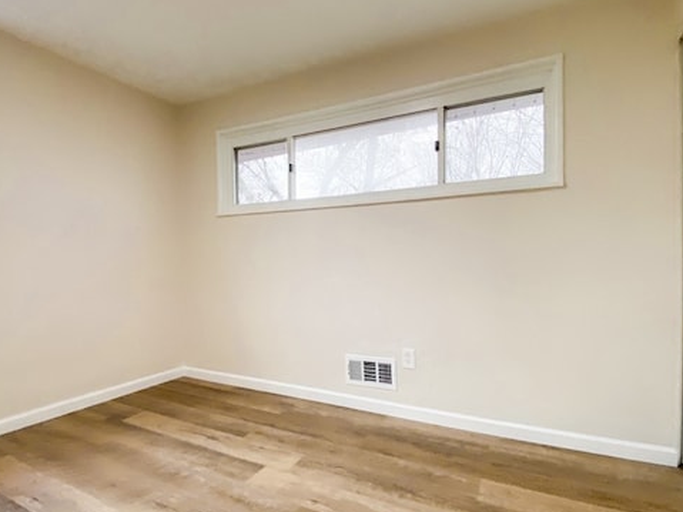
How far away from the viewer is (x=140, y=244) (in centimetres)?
334

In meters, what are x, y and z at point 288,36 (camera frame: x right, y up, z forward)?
(-0.34, 1.41, 2.56)

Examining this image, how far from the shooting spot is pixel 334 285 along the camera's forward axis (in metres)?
2.97

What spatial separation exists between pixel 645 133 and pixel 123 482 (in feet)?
10.2

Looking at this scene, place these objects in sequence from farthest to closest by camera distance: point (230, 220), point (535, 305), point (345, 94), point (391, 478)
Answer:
point (230, 220)
point (345, 94)
point (535, 305)
point (391, 478)

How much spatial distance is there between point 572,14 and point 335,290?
2.17 meters

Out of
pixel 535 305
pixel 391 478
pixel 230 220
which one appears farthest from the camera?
pixel 230 220

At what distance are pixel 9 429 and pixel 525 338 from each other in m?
3.17

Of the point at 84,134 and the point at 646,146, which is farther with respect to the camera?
the point at 84,134

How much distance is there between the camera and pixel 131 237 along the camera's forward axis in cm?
327

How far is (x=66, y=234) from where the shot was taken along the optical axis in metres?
2.80

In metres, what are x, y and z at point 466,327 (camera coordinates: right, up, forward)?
(0.76, -0.43, 2.55)

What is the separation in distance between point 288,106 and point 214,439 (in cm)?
239

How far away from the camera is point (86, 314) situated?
2.92 metres

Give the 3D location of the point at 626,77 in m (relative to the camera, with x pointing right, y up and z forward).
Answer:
(1.48, 0.93, 2.16)

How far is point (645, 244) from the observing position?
2.14m

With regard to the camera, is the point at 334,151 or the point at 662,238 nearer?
the point at 662,238

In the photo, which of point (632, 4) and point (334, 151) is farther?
point (334, 151)

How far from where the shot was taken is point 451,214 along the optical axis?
2575mm

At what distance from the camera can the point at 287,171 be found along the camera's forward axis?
10.6 feet

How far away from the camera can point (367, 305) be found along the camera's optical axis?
285 cm

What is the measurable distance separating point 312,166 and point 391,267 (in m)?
1.01

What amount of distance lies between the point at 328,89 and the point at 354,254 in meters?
1.23
